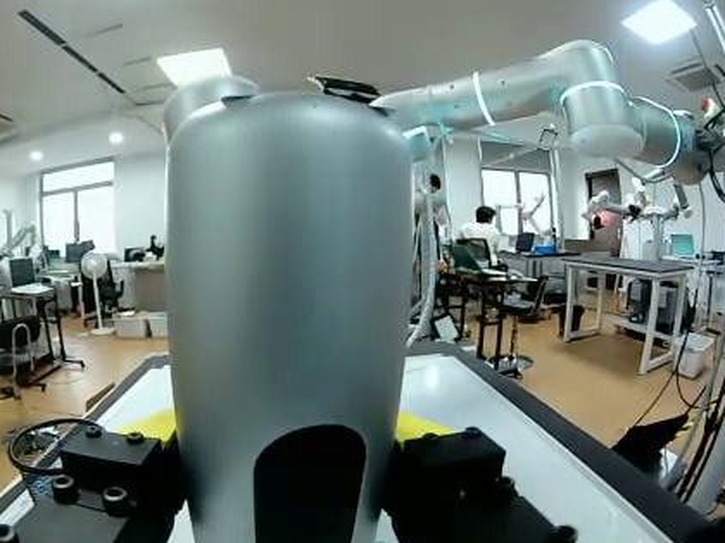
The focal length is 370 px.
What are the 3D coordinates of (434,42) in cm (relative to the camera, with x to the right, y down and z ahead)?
(72.5, -198.1, 271.1)

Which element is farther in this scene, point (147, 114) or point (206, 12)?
point (147, 114)

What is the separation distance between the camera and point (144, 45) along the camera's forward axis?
210.0 cm

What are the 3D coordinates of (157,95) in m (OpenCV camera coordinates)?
(-2.069, -1.914, 3.097)

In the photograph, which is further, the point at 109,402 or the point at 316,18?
the point at 316,18

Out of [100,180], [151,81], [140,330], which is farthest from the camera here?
[100,180]

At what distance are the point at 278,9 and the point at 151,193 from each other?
12.604ft

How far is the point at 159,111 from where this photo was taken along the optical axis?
3.373m

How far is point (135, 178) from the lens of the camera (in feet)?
15.370

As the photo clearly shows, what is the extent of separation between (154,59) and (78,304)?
386.4cm

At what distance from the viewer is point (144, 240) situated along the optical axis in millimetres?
4785

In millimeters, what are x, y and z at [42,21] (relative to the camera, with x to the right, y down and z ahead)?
(-1988, -1746, 1260)

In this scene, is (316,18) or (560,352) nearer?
(316,18)

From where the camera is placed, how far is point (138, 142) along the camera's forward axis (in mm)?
4171

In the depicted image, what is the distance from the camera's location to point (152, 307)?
364.0cm

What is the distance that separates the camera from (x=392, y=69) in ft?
10.747

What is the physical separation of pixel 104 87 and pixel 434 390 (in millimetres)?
3796

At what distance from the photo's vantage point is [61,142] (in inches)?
129.65

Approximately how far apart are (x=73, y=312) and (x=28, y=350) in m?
4.068

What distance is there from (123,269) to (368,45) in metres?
4.209

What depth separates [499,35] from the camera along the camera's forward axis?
2.501 m

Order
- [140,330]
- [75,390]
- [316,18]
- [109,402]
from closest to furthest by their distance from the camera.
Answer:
[109,402] → [75,390] → [316,18] → [140,330]

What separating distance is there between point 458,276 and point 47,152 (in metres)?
5.341
